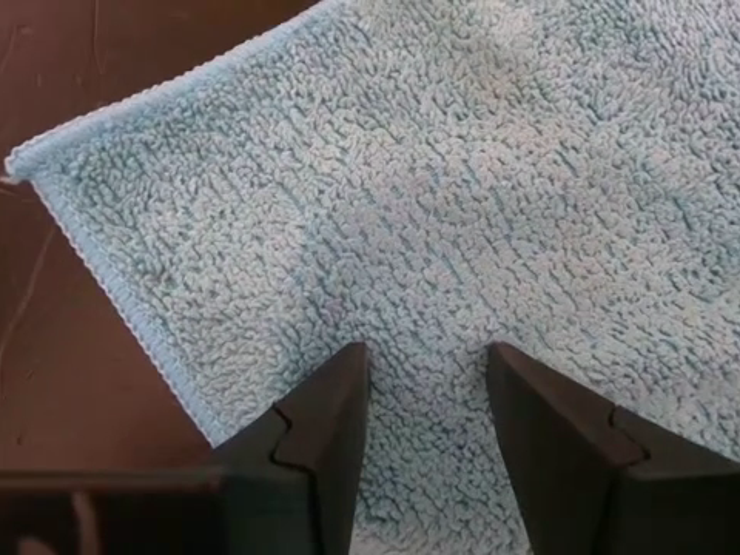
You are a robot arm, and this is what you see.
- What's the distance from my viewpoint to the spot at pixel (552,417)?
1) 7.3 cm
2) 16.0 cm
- 1
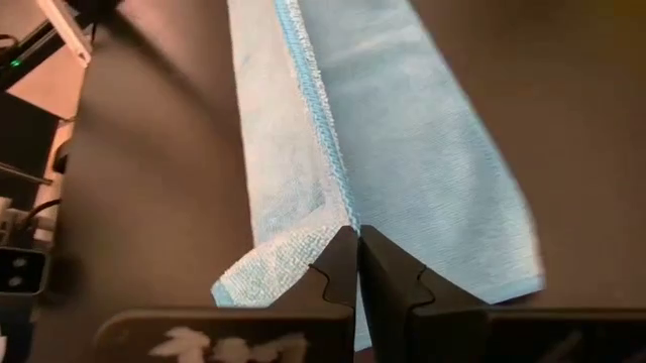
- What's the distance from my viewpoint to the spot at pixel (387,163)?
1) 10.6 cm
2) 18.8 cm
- 2
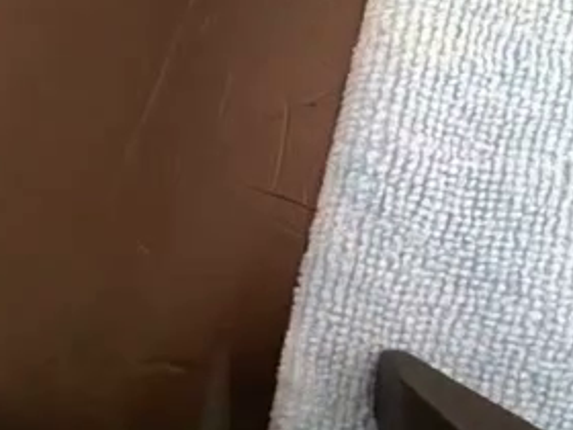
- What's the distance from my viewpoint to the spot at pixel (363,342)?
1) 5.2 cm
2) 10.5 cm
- 2
